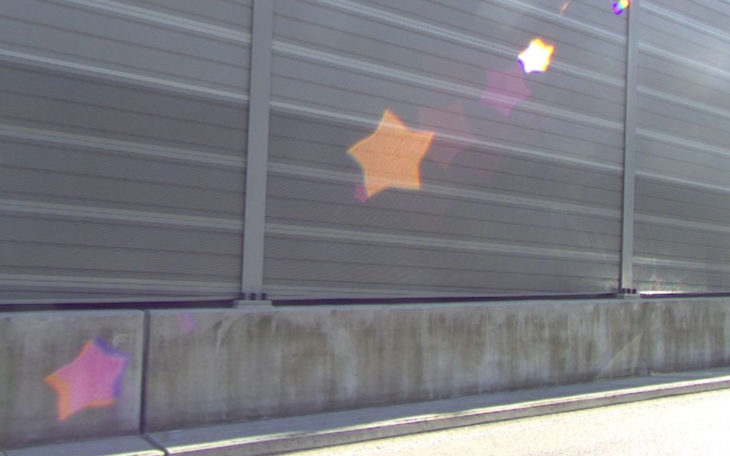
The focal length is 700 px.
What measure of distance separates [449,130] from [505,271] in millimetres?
1579

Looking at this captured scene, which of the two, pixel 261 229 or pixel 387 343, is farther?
pixel 387 343

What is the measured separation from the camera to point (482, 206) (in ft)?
24.4

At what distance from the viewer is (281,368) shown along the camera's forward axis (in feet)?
18.6

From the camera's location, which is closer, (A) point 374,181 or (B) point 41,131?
(B) point 41,131

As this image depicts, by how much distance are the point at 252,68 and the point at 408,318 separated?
2574mm

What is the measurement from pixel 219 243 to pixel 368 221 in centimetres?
149

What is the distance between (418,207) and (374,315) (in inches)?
46.0

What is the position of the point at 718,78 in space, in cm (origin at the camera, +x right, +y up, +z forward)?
(472, 193, 1026)

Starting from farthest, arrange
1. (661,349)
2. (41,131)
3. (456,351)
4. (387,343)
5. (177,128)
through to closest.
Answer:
1. (661,349)
2. (456,351)
3. (387,343)
4. (177,128)
5. (41,131)

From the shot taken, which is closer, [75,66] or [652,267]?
[75,66]

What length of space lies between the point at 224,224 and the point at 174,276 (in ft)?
1.95

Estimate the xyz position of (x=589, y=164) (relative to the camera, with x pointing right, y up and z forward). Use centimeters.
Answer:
(252, 70, 846)

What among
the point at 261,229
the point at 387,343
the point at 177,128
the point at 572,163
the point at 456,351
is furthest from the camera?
the point at 572,163

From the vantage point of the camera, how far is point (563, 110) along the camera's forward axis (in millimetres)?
8214

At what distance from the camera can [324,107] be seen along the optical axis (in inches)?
245

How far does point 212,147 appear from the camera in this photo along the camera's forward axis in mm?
5565

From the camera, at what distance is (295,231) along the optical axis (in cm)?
606

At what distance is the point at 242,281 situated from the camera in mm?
5670

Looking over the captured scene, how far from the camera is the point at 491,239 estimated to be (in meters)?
7.46

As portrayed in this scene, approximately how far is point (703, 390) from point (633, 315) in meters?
1.03

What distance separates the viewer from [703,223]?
32.4ft

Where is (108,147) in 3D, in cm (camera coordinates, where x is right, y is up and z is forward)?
(-191, 58, 506)
